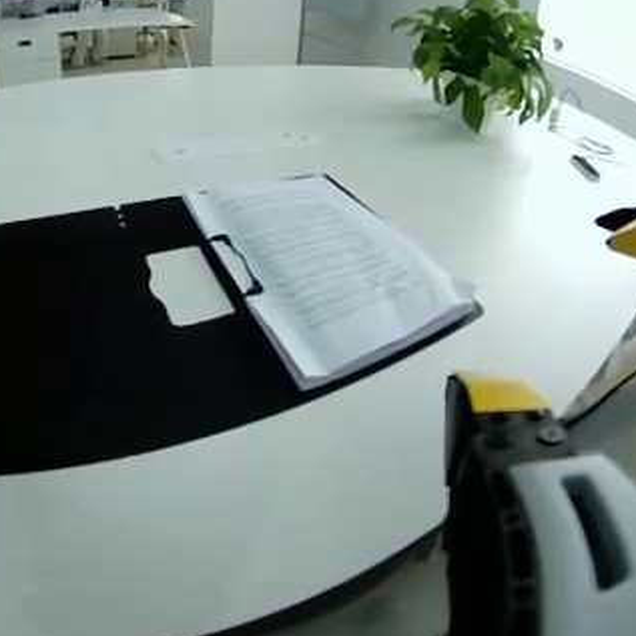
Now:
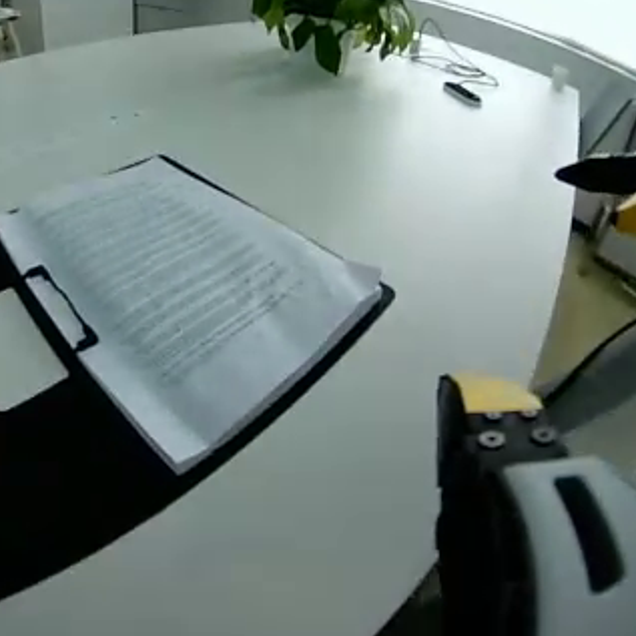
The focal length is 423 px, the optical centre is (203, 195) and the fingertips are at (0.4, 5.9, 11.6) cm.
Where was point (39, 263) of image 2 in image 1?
[222, 233]
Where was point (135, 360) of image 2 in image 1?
[289, 308]
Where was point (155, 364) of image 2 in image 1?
[303, 313]
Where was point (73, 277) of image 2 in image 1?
[249, 247]
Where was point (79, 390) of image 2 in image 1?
[240, 322]
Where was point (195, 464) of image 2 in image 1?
[316, 386]
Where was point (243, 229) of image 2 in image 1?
[381, 239]
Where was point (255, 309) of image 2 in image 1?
[380, 294]
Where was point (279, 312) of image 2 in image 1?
[397, 299]
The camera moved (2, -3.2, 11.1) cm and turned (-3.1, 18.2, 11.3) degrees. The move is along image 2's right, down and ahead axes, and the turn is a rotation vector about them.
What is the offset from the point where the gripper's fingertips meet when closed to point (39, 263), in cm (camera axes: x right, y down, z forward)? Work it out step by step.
In image 1: (222, 233)
Lens distortion: too large to triangulate
Estimated depth ≈ 32.9 cm
Right of the camera ≈ -13.6 cm
Down from the camera ≈ 5.6 cm
From the fingertips = (right, down, depth) - fingertips = (-13.6, 5.6, 32.9) - (0.4, 5.9, 11.6) = (-14.0, -0.3, 21.3) cm
Would closing now pinch that exact spot? no
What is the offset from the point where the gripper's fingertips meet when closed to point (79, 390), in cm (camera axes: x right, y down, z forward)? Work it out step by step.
In image 1: (240, 322)
Lens distortion: too large to triangulate
Estimated depth ≈ 24.3 cm
Right of the camera ≈ -7.9 cm
Down from the camera ≈ 12.5 cm
From the fingertips = (right, down, depth) - fingertips = (-7.9, 12.5, 24.3) - (0.4, 5.9, 11.6) = (-8.3, 6.6, 12.7) cm
Would closing now pinch that exact spot? no
